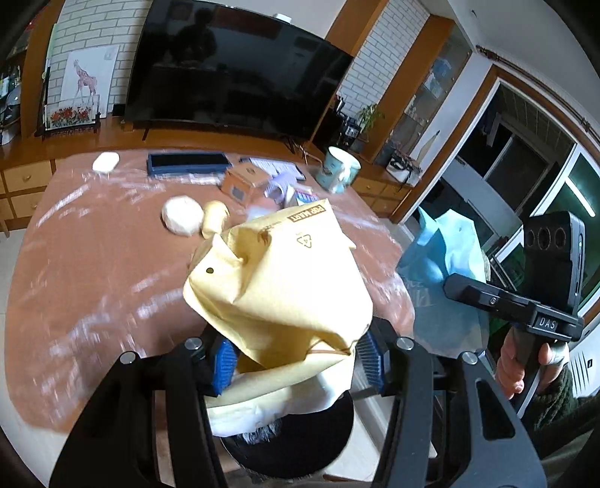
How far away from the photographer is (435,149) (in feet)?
6.531

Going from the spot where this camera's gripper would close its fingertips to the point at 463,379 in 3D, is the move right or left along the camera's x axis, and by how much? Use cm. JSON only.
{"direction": "right", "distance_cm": 5.4}

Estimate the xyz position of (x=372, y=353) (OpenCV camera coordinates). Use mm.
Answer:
(28, 40, 76)

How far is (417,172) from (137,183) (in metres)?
2.440

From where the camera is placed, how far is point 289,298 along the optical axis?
0.069 meters

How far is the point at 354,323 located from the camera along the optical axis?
73mm

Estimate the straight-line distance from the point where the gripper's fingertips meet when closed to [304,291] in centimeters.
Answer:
6.3

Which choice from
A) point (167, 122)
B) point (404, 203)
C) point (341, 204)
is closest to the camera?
point (341, 204)

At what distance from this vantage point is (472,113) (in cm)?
153.2

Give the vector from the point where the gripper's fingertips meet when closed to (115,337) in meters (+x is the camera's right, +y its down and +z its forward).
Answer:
(-0.170, 0.051, 0.022)

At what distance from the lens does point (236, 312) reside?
0.236 feet

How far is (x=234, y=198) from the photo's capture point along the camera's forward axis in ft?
1.175

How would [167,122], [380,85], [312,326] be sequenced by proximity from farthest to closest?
[380,85] → [167,122] → [312,326]

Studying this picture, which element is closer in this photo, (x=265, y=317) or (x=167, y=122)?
(x=265, y=317)

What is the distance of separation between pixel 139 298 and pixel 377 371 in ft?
0.741

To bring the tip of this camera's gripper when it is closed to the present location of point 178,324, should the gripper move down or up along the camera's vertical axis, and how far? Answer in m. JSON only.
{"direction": "down", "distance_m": 0.043}

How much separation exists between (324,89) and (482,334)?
1.529 m

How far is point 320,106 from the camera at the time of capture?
52.04 inches

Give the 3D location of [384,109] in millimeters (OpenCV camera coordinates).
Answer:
(837, -1317, 1838)

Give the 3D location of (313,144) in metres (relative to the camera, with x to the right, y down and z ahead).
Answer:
(0.125, -0.787, 1.686)

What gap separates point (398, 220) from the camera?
257.1cm

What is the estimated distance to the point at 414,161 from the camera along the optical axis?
2.094 meters

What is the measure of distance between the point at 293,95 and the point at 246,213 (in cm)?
120.8

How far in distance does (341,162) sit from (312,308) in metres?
0.463

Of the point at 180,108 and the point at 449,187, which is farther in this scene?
the point at 449,187

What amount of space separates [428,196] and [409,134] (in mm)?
1253

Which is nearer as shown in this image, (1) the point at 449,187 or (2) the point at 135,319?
(2) the point at 135,319
